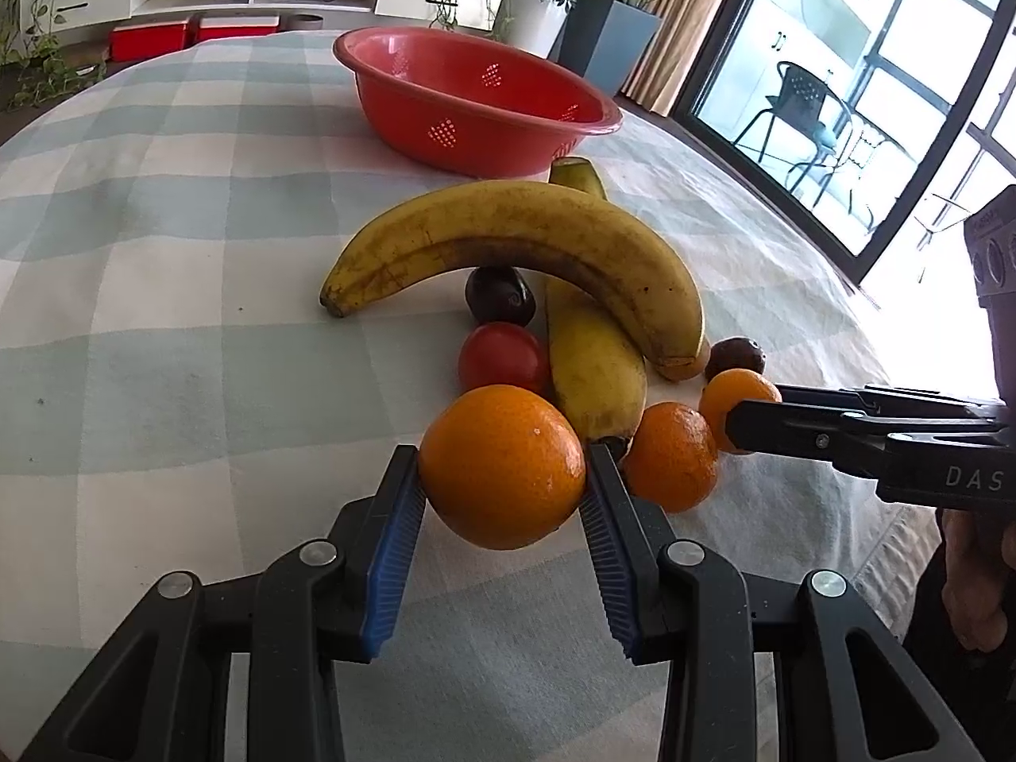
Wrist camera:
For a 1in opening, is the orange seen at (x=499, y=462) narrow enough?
Nope

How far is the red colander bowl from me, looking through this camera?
It's roughly 8.8in from the lens.

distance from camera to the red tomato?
Looks like 6.4in.

